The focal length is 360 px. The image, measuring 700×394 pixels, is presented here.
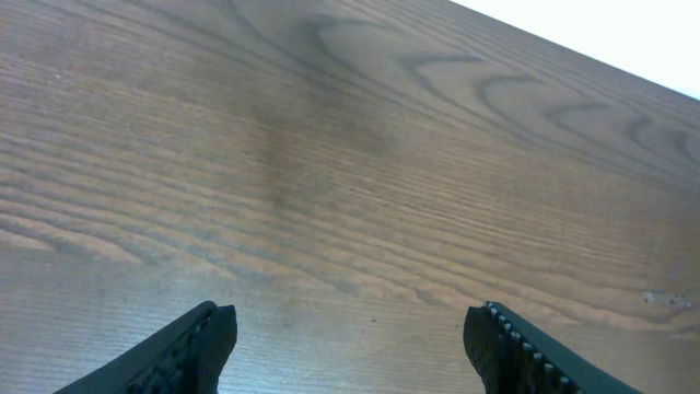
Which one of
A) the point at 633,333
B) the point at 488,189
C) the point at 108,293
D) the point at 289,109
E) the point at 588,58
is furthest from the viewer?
the point at 588,58

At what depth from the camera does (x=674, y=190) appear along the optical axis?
1.588 ft

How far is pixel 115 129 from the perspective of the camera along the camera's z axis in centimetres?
29.2

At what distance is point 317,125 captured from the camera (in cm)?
34.6

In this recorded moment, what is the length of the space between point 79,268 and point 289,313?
0.165m

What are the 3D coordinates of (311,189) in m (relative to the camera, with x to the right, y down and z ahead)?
(-0.039, -0.007, 0.333)

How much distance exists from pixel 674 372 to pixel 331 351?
42.8 centimetres

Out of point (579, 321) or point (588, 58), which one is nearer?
point (579, 321)

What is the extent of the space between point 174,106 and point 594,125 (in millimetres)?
496

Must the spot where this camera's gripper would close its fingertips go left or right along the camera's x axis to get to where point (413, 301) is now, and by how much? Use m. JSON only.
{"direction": "right", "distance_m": 0.060}

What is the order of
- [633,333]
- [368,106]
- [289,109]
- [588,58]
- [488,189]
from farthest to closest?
[588,58], [633,333], [488,189], [368,106], [289,109]

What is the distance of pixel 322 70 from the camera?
35.7 cm

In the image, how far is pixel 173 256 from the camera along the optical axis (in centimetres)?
28.8

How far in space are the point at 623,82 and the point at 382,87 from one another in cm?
37.1

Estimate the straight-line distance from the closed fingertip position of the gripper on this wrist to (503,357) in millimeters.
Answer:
39

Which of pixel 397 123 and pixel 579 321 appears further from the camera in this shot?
pixel 579 321

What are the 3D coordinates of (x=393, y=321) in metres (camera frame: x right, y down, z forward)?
(0.038, 0.116, 0.334)

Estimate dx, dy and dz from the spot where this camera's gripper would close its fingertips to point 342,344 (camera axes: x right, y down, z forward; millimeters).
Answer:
(-8, 97, 221)

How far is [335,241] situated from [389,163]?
0.320 ft

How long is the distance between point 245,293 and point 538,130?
1.242 ft

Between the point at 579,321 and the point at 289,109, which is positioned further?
the point at 579,321

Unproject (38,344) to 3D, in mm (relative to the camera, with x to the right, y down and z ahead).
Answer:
(-226, 105, 253)

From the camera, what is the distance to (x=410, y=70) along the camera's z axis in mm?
389

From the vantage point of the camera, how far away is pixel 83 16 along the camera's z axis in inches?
11.81

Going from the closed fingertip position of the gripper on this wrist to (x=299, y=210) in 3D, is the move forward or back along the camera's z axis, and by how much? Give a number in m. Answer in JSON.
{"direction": "forward", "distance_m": 0.230}

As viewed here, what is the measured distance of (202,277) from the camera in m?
0.292

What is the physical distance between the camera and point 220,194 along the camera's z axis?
0.308m
